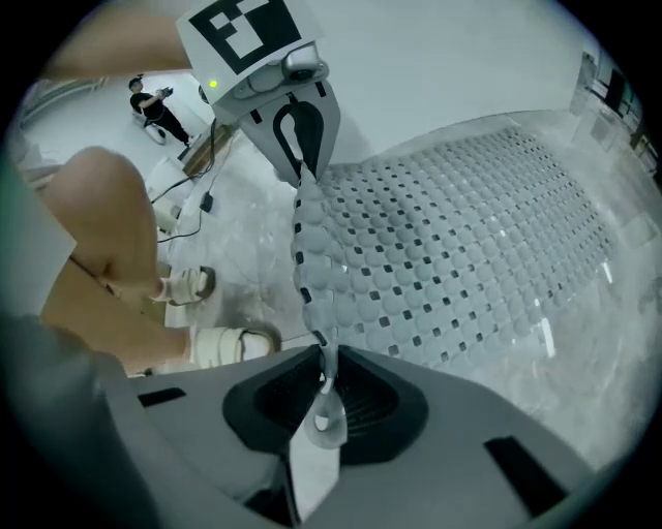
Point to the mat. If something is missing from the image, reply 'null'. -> x=455, y=238
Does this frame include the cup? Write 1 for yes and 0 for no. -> 0
